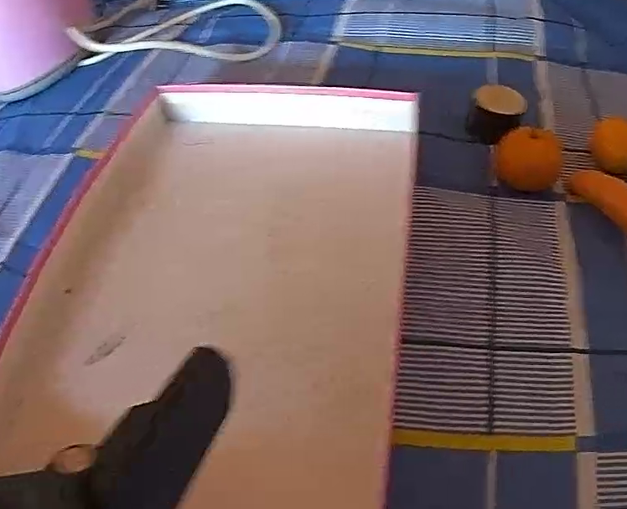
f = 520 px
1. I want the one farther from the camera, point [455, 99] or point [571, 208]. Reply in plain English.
That would be point [455, 99].
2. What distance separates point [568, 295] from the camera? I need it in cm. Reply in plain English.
Estimated at 23 cm.
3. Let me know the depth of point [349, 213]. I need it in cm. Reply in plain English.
The camera is 28 cm from point [349, 213].
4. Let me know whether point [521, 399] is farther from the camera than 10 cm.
Yes
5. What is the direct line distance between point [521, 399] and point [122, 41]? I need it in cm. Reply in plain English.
Around 47 cm.
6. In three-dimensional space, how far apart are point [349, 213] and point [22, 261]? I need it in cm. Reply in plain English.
Close to 21 cm.
